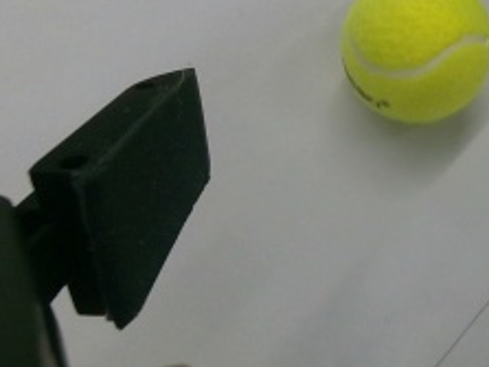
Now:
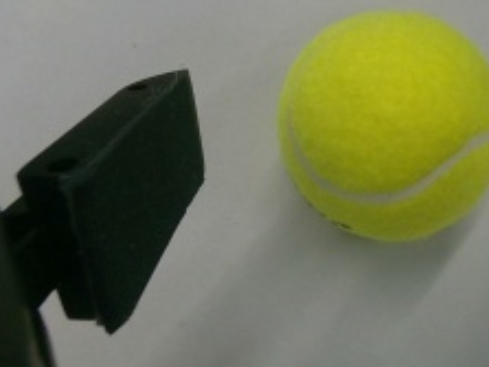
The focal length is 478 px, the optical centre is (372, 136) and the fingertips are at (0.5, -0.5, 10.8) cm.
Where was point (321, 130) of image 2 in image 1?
[371, 30]
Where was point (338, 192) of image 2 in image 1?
[381, 71]
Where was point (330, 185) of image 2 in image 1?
[375, 67]
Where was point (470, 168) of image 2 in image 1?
[466, 56]
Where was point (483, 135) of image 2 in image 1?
[474, 36]
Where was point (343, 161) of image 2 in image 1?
[384, 48]
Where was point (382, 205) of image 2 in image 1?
[410, 76]
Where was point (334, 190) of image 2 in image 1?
[378, 70]
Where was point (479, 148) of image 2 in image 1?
[471, 45]
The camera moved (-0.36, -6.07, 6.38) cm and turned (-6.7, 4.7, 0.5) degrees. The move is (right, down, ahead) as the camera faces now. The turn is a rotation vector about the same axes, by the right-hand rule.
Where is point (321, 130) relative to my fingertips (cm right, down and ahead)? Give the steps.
Same point in image 1: (371, 30)
Lens distortion: small
Corrected for the turn = (371, 30) rotated by (6.7, -4.7, -0.5) degrees = (330, -31)
Shift in y = -31 - 130 = -161 px
Pixels from centre = -31 - 136 = -167 px
Depth = (focal length × move down - pixels from centre × move ahead) / shift = (478 × (-6.07) - (-167) × 6.38) / (-161) = (-2901.46 - (-1065.46)) / (-161) = -1836 / (-161) = 11.4 cm
Right of the camera = (x - centre x) × depth / focal length = (321 - 372) × 11.4 / 478 = -1.2 cm
Down from the camera = (y - centre y) × depth / focal length = (130 - 136) × 11.4 / 478 = -0.1 cm
Offset = (right, down, depth) - fingertips = (-1.2, -0.1, 11.4) - (0.5, -0.5, 10.8) = (-1.7, 0.4, 0.6) cm
Would closing now pinch that exact spot? maybe
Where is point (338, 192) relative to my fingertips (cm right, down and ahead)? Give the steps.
Same point in image 1: (381, 71)
Lens distortion: small
Corrected for the turn = (381, 71) rotated by (6.7, -4.7, -0.5) degrees = (341, 13)
Shift in y = 13 - 192 = -179 px
Pixels from centre = 13 - 136 = -123 px
Depth = (focal length × move down - pixels from centre × move ahead) / shift = (478 × (-6.07) - (-123) × 6.38) / (-179) = (-2901.46 - (-784.74)) / (-179) = -2116.72 / (-179) = 11.8 cm
Right of the camera = (x - centre x) × depth / focal length = (338 - 372) × 11.8 / 478 = -0.8 cm
Down from the camera = (y - centre y) × depth / focal length = (192 - 136) × 11.8 / 478 = 1.4 cm
Offset = (right, down, depth) - fingertips = (-0.8, 1.4, 11.8) - (0.5, -0.5, 10.8) = (-1.3, 1.9, 1.0) cm
Would closing now pinch that exact spot? no
